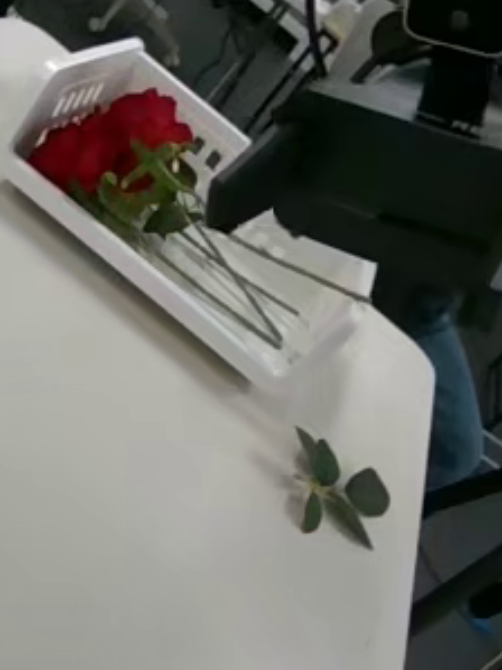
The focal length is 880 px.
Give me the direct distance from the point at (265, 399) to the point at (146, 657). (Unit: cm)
34.6
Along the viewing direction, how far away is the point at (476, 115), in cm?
36.0
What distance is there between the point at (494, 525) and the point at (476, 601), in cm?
143.9
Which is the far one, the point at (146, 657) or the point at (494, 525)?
point at (494, 525)
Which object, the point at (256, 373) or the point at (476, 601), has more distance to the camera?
point at (476, 601)
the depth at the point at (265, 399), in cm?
84.4
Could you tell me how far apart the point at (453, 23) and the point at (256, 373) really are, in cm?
49.3
